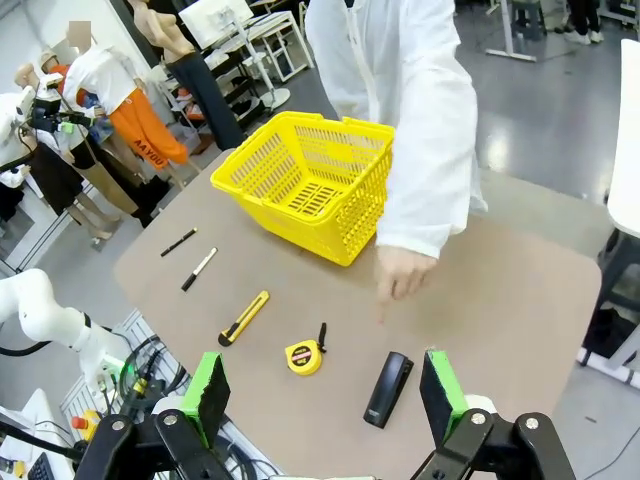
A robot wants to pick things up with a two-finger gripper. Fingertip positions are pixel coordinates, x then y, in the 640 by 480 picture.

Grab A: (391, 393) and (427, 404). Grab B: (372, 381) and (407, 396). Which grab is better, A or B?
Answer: B

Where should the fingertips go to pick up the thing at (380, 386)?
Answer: [[372, 382], [405, 400]]

